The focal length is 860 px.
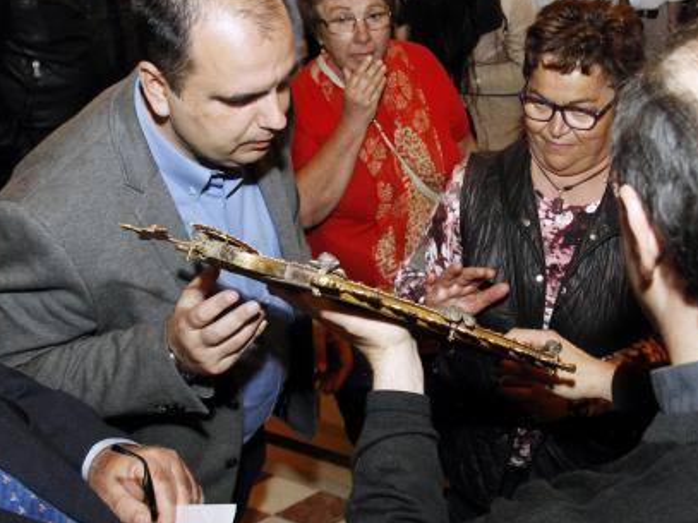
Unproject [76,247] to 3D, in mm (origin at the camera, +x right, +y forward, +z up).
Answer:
(-598, 1969, 30)

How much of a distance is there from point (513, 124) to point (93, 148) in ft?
8.82

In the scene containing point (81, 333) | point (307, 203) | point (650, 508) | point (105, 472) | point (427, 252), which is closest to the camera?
point (650, 508)

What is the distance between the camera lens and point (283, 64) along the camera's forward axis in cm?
202

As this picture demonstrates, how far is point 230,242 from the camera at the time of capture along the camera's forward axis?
5.36 ft

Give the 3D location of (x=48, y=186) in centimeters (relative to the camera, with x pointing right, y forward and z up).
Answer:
(-66, 199, 17)

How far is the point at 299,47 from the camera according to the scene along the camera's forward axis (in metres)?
4.32

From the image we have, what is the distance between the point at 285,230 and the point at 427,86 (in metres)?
1.10

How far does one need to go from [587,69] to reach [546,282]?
58 cm

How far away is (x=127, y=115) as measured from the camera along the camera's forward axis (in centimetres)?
213

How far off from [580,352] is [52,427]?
45.1 inches

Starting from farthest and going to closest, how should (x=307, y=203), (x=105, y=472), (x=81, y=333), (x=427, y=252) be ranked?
(x=307, y=203)
(x=427, y=252)
(x=81, y=333)
(x=105, y=472)

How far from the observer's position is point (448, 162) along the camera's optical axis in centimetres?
324

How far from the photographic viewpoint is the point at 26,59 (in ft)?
13.3

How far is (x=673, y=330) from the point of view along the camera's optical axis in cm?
115

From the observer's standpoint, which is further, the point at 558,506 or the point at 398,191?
the point at 398,191

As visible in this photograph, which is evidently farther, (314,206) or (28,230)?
(314,206)

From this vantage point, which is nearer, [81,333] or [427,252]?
[81,333]

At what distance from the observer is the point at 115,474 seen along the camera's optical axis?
5.77ft

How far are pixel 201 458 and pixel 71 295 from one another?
0.53 metres

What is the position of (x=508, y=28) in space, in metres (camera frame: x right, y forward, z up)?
(0.79, 4.22, 1.15)

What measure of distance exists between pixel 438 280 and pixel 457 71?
2.10 m

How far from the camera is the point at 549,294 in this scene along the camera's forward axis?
2253mm
